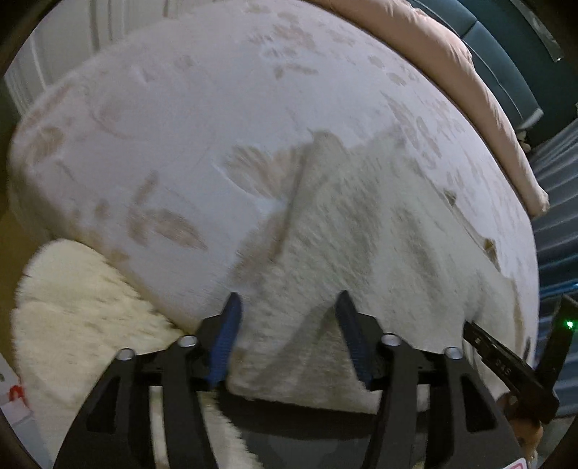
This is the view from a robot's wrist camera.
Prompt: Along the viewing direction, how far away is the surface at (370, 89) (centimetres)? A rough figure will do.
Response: Somewhere near 27 centimetres.

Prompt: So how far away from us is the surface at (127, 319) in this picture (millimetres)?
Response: Maybe 97 millimetres.

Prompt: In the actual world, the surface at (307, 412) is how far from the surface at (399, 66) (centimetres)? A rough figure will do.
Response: Straight line: 71 centimetres.

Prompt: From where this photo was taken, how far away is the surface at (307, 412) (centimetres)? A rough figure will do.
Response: Close to 12 centimetres.

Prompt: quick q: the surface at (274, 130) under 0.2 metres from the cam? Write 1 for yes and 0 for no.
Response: 1

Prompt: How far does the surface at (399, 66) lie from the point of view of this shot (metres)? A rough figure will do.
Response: Roughly 0.40 metres.

